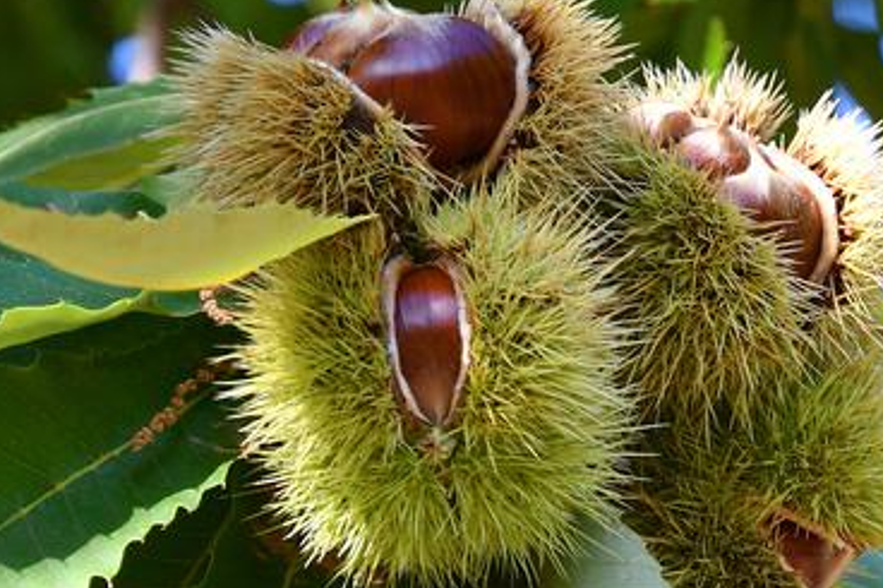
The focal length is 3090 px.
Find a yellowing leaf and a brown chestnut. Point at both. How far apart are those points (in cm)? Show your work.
Yellowing leaf: pixel (147, 238), depth ≈ 41.5 cm
Brown chestnut: pixel (425, 75), depth ≈ 47.2 cm
Offset in the image plane ≈ 4.9 cm
Depth offset = 47.2 - 41.5 = 5.7 cm
Total distance = √(offset in the image plane² + depth offset²) = √(4.9² + 5.7²) = 7.5 cm
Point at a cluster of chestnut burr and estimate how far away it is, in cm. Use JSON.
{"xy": [569, 308], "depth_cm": 45.5}
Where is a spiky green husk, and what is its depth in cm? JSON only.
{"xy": [497, 426], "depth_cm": 45.0}
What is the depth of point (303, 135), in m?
0.471
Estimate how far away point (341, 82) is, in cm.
47.2
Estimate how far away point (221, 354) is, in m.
0.498
